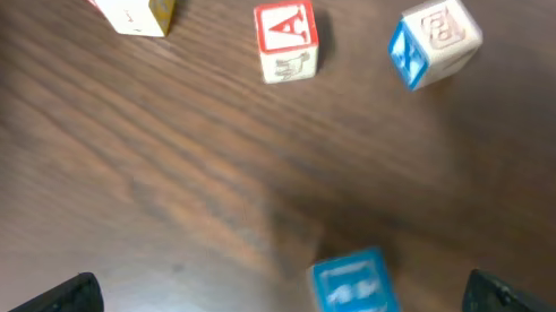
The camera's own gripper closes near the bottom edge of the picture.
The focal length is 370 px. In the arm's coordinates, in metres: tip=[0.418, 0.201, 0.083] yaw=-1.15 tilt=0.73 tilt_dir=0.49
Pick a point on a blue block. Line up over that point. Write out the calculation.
Blue block: at (358, 302)
Spot straight below the gripper: (286, 294)
Error right in the picture ≈ 0.031 m
Error up in the picture ≈ -0.003 m
Picture right, in the arm's axes = (cos(yaw), sin(yaw)) = (cos(-1.15), sin(-1.15)) = (0.408, -0.913)
Picture up, in the arm's axes = (-sin(yaw), cos(yaw)) = (0.913, 0.408)
Move = error right × picture right + error up × picture up = 0.031 × (0.408, -0.913) + (-0.003) × (0.913, 0.408) = (0.010, -0.030) m
New position = tip + move = (0.418, 0.201) + (0.010, -0.030) = (0.428, 0.171) m
Length of the move = √(0.010² + (-0.030)²) = 0.032 m
Lined up before moving (within 0.02 m)? 0.032 ≥ 0.02, so no
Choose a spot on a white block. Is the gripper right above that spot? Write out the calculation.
White block: at (435, 42)
Spot straight below the gripper: (286, 294)
Error right in the picture ≈ 0.073 m
Error up in the picture ≈ 0.117 m
Picture right, in the arm's axes = (cos(yaw), sin(yaw)) = (cos(-1.15), sin(-1.15)) = (0.408, -0.913)
Picture up, in the arm's axes = (-sin(yaw), cos(yaw)) = (0.913, 0.408)
Move = error right × picture right + error up × picture up = 0.073 × (0.408, -0.913) + 0.117 × (0.913, 0.408) = (0.137, -0.019) m
New position = tip + move = (0.418, 0.201) + (0.137, -0.019) = (0.555, 0.182) m
Length of the move = √(0.137² + (-0.019)²) = 0.138 m
Lined up (within 0.02 m)? 0.138 ≥ 0.02, so no
